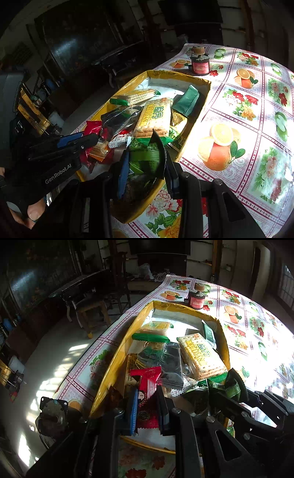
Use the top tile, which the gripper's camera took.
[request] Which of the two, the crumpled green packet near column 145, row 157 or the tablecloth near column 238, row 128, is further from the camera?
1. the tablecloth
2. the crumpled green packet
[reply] 1
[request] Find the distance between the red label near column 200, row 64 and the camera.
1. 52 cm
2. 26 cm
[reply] 2
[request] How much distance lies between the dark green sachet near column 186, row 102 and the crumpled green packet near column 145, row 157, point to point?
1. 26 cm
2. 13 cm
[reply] 2
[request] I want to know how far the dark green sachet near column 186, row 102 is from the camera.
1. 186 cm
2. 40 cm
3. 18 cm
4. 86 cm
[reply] 3
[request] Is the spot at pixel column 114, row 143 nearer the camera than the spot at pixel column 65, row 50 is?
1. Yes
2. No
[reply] 1
